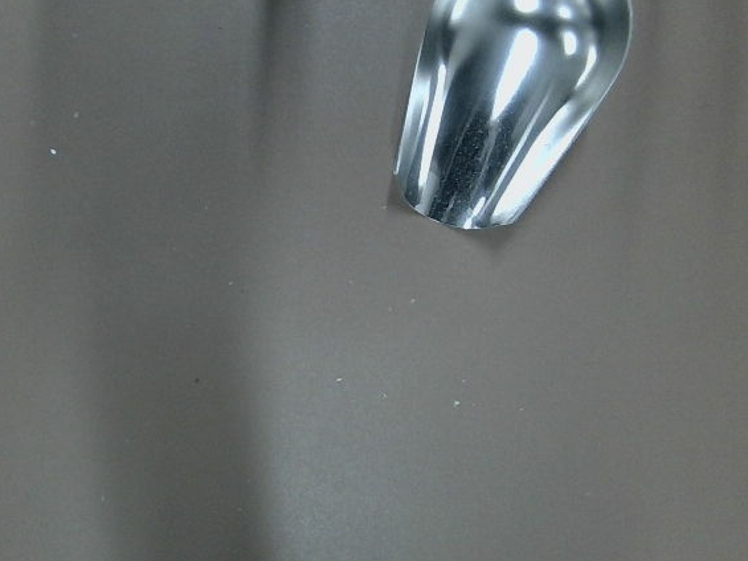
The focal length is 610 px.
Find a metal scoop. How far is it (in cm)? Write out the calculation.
Location: (523, 53)
Opposite edges: (419, 59), (595, 108)
Span in pixels = √((595 − 419)² + (108 − 59)²) = 183 px
True span ≈ 9.2 cm
Depth = focal length × true span / span in pixels = 610 × 9.2 / 183 = 30.7 cm
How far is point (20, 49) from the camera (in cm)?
32.7
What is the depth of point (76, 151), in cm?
33.1
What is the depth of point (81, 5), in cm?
32.6
